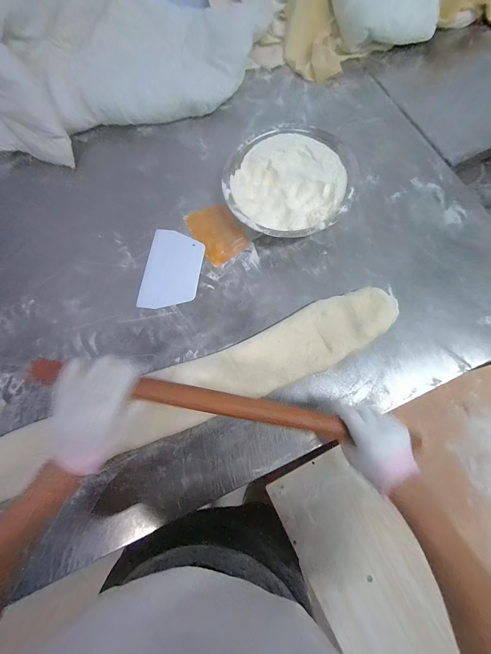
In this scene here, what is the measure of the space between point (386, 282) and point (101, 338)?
0.623m

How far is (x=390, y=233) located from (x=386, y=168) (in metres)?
0.187

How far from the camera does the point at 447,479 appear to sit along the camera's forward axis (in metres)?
0.533

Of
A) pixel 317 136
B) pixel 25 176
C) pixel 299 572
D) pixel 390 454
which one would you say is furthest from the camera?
pixel 25 176

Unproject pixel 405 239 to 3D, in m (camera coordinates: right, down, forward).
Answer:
(0.358, -0.196, 0.601)

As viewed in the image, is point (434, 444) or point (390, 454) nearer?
point (390, 454)

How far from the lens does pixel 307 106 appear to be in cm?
73.2

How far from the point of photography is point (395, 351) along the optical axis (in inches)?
20.88

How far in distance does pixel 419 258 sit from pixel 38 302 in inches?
33.96

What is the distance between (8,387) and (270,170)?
73.5 cm

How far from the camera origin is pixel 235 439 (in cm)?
50.4

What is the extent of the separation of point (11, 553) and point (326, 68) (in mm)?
1313

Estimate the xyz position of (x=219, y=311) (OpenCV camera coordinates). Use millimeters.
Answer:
(-55, -33, 576)

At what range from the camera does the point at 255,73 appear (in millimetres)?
757

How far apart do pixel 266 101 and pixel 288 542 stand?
1062 millimetres

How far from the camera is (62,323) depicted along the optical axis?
598mm

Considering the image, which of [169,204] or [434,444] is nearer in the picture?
[434,444]

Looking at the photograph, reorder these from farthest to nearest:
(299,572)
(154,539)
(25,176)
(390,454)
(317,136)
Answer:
1. (25,176)
2. (317,136)
3. (299,572)
4. (154,539)
5. (390,454)

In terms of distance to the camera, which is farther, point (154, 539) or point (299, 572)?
point (299, 572)

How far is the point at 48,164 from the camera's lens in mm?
719

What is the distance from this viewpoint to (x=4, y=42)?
618 mm

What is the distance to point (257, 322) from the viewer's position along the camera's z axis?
55.8 centimetres

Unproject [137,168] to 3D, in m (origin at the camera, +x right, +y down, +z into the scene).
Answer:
(-0.274, -0.401, 0.681)
